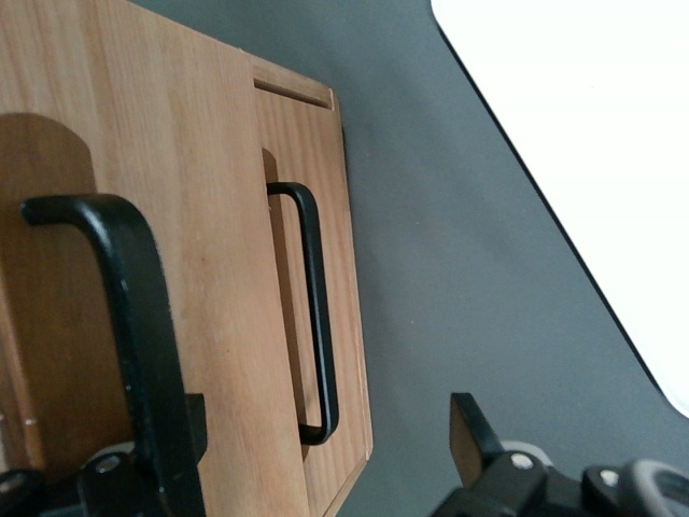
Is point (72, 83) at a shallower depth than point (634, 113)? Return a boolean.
true

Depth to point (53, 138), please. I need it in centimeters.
12.7 cm

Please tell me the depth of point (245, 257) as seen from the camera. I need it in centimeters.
20.3 cm

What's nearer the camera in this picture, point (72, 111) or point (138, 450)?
point (138, 450)

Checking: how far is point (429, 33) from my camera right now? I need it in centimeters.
32.1 cm

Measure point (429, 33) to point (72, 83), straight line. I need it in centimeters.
26.8 cm

